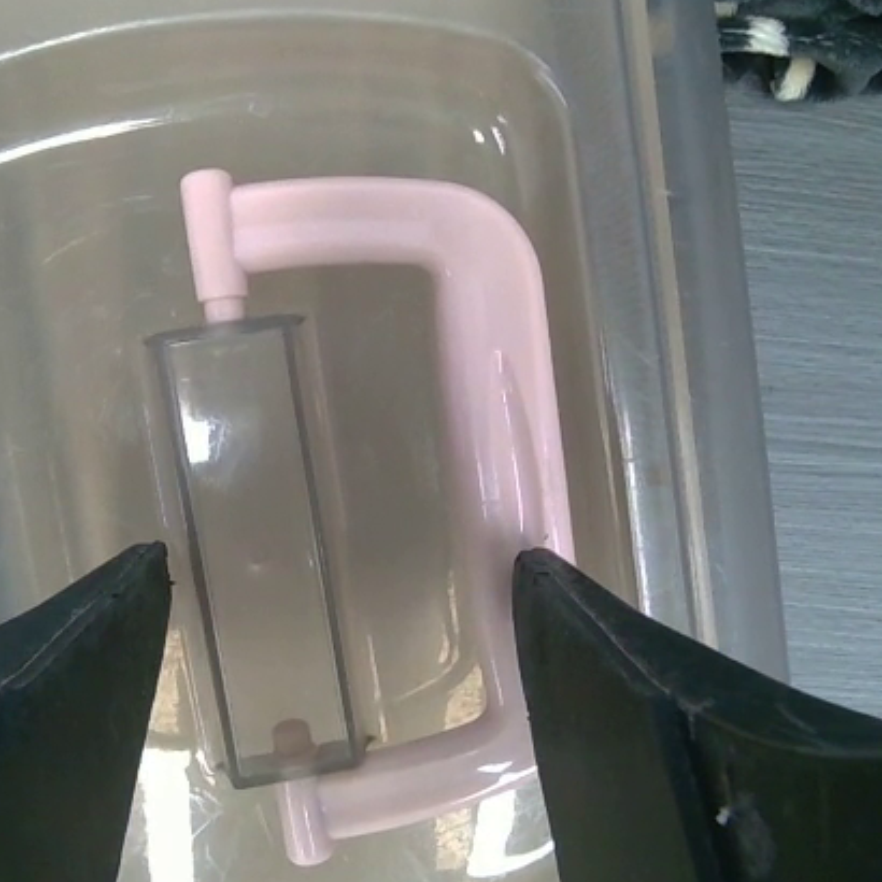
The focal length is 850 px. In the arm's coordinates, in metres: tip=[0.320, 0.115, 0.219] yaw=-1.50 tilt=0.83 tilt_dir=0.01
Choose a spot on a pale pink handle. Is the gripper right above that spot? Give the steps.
Pale pink handle: pixel (315, 222)
Spot straight below the gripper: (337, 564)
Gap right in the picture: about -0.004 m
Gap up in the picture: about 0.058 m
Picture right, in the arm's axes = (cos(yaw), sin(yaw)) = (cos(-1.50), sin(-1.50)) = (0.071, -0.997)
Picture up, in the arm's axes = (-sin(yaw), cos(yaw)) = (0.997, 0.071)
Move = gap right * picture right + gap up * picture up = -0.004 * (0.071, -0.997) + 0.058 * (0.997, 0.071) = (0.058, 0.008) m
Target = tip + move = (0.320, 0.115) + (0.058, 0.008) = (0.378, 0.123) m
Length of the move = sqrt(0.058^2 + 0.008^2) = 0.059 m
Lined up (within 0.02 m)? 0.059 >= 0.02, so no
